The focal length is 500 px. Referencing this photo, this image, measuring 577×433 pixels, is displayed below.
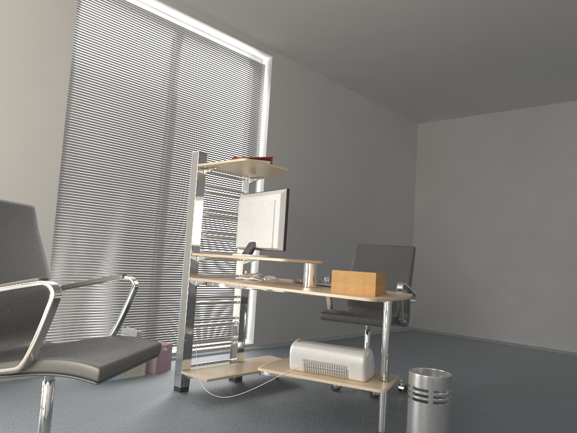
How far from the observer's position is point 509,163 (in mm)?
6431

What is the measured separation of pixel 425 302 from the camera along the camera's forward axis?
701 centimetres

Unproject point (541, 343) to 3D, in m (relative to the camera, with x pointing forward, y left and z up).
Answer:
(5.96, -3.02, -1.51)

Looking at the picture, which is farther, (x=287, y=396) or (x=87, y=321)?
(x=87, y=321)

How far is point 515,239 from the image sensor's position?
6287mm

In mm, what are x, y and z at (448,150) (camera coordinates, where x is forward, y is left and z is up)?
(7009, -2249, 921)

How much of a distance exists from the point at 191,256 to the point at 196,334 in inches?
55.8

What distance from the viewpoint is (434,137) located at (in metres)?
7.18

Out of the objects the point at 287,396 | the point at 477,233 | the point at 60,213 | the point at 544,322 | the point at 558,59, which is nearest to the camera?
the point at 287,396

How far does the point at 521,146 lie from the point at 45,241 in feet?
18.3

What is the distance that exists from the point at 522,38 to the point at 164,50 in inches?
124

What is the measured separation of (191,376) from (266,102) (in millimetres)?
2946

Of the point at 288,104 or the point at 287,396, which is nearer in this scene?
the point at 287,396

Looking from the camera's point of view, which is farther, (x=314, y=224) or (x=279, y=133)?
(x=314, y=224)

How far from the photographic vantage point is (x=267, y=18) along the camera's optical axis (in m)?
4.41

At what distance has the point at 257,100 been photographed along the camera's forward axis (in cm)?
502

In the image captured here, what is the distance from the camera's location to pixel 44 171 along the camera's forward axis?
3407 millimetres

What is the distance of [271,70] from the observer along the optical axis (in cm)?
508

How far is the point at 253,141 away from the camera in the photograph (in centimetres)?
498

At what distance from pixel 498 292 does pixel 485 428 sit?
12.6 ft

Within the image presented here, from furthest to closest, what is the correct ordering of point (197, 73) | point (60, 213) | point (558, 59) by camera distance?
1. point (558, 59)
2. point (197, 73)
3. point (60, 213)

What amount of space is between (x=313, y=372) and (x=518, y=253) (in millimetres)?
4501

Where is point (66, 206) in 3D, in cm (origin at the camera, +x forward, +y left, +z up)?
(358, 159, 7)
